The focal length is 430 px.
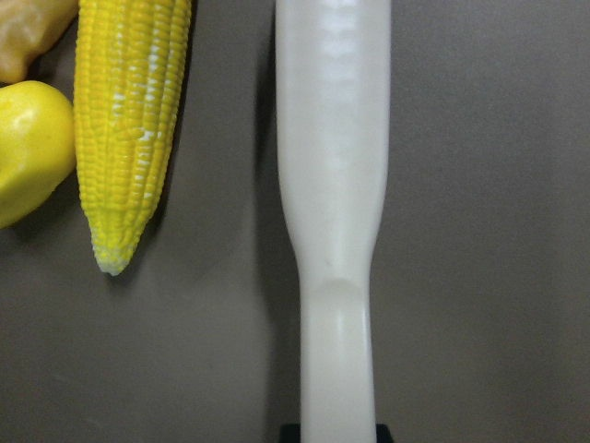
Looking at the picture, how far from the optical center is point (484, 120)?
0.213m

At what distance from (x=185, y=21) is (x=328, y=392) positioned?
6.94 inches

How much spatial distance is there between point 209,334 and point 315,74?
16.2 cm

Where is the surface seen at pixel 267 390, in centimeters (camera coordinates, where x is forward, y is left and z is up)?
(23.9, 1.6, -9.6)

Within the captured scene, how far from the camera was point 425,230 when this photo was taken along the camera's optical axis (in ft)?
0.723

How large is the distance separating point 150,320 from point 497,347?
0.190 meters

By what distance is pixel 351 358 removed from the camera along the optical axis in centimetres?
13.3

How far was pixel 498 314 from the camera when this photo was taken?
21.8cm

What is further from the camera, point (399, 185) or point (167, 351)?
point (167, 351)

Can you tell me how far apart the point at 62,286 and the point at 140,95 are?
133mm

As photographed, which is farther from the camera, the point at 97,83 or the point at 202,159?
the point at 202,159

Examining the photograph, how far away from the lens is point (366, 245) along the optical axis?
14.1 cm

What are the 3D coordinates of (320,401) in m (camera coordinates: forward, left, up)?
(0.132, -0.008, -0.056)

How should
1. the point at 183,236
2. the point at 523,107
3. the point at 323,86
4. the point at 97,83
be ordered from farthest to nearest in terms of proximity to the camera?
1. the point at 183,236
2. the point at 523,107
3. the point at 97,83
4. the point at 323,86

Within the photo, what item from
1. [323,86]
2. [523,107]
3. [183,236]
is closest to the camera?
[323,86]

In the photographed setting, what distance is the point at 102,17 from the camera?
186 millimetres

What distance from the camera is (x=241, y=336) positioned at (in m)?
0.239

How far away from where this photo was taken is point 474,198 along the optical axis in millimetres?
216

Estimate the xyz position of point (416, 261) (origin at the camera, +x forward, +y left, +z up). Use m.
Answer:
(0.222, -0.063, -0.022)

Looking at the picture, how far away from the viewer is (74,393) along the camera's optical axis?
0.841ft

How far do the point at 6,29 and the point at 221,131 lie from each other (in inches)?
4.75

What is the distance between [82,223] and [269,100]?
13.0 centimetres

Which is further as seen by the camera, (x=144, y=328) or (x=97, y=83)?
(x=144, y=328)
